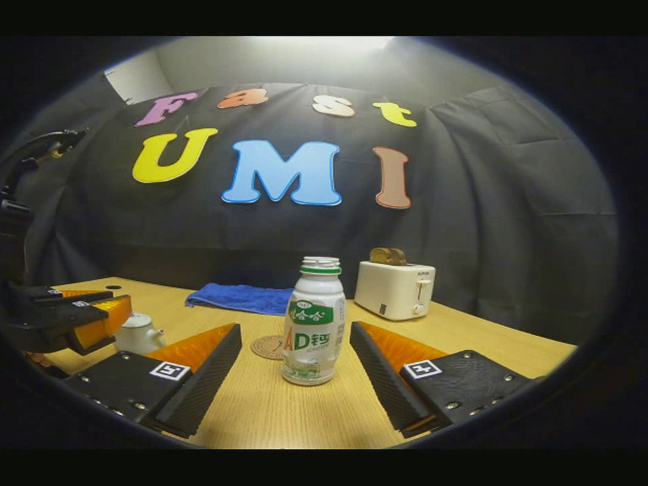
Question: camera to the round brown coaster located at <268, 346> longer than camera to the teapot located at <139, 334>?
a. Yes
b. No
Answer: a.

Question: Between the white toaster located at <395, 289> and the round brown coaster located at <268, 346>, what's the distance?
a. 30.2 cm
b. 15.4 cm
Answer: a.

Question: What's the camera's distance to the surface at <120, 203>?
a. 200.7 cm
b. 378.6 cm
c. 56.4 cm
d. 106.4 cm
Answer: c.

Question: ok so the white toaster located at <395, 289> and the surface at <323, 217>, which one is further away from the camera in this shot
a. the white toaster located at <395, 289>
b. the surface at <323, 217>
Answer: b.

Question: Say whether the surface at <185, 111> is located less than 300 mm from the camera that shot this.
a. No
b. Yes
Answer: a.

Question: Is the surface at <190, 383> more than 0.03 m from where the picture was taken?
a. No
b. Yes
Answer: b.

